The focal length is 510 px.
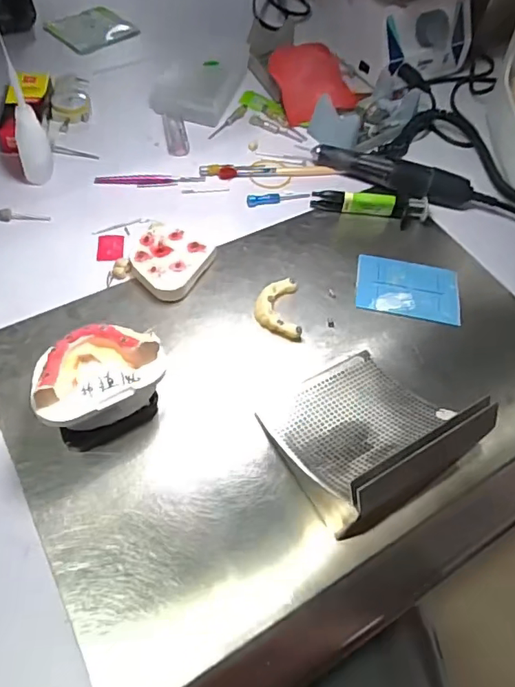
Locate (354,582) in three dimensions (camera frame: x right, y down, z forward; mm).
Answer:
(58, 144, 310)

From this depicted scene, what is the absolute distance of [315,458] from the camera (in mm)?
316

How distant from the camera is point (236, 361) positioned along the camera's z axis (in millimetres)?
378

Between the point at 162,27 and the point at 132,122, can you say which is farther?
the point at 162,27

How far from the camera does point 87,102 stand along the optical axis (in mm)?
516

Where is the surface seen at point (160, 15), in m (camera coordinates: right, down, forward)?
(-0.118, -0.398, 0.625)

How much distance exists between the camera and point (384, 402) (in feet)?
1.13

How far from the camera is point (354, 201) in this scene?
45.9cm

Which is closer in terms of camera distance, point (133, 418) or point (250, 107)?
point (133, 418)

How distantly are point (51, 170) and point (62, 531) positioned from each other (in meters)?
0.32

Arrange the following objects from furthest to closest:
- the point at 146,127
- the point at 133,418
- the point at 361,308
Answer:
the point at 146,127 > the point at 361,308 > the point at 133,418

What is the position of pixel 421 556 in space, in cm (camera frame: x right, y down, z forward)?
(10.3, 13.4, 32.4)

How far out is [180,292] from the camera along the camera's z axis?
0.39 meters

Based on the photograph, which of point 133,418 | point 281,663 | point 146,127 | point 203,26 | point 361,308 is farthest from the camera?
point 203,26

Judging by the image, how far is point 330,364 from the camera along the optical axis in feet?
1.23

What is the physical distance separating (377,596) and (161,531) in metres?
0.14

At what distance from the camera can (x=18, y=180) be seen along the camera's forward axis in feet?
1.51

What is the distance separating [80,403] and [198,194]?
24.4cm

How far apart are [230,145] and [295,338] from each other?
234mm

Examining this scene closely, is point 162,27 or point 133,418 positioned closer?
point 133,418

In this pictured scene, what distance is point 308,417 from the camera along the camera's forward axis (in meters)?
0.35

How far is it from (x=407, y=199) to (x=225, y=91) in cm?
23.8

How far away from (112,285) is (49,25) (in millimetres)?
387
